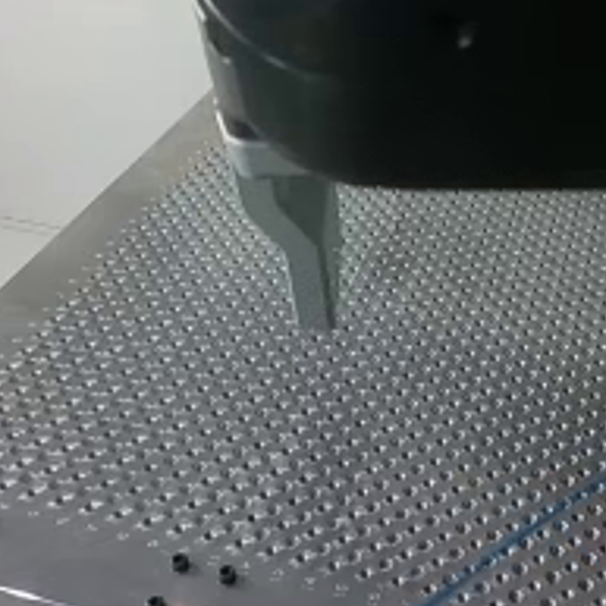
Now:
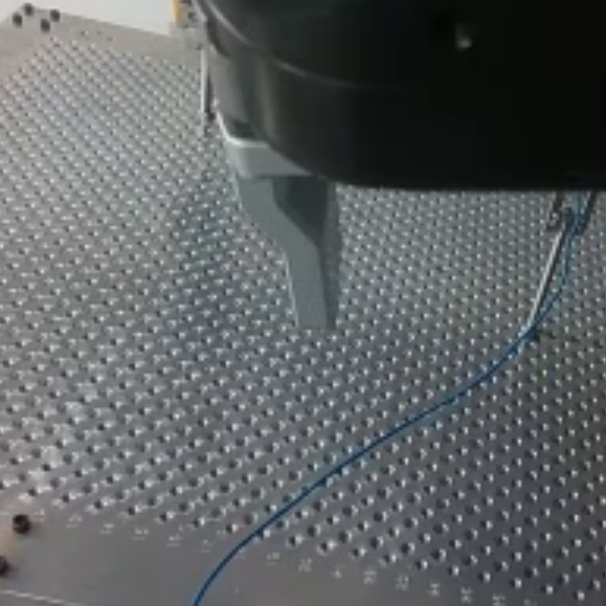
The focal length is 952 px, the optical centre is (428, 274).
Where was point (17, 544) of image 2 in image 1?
[223, 597]
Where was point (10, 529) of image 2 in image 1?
[218, 580]
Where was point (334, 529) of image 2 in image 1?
[536, 595]
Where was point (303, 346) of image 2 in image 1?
[499, 399]
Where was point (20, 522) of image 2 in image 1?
[226, 574]
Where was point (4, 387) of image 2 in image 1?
[213, 438]
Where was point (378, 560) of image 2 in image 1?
out of view
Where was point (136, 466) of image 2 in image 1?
[336, 519]
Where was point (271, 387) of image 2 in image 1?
[468, 442]
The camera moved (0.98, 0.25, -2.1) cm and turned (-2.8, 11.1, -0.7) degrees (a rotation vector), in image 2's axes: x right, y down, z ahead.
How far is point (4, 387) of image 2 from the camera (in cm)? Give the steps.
Same point in image 1: (213, 438)
Lens distortion: small
With the camera's turn undone = (213, 438) rotated by (2.8, -11.1, 0.7) degrees = (8, 396)
Parallax in y = 396 − 387 = 9 px, too small to triangulate
Depth by eye ≈ 64.2 cm
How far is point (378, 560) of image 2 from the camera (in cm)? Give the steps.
Same point in image 1: out of view, so can't triangulate
Depth by eye ≈ 58.9 cm
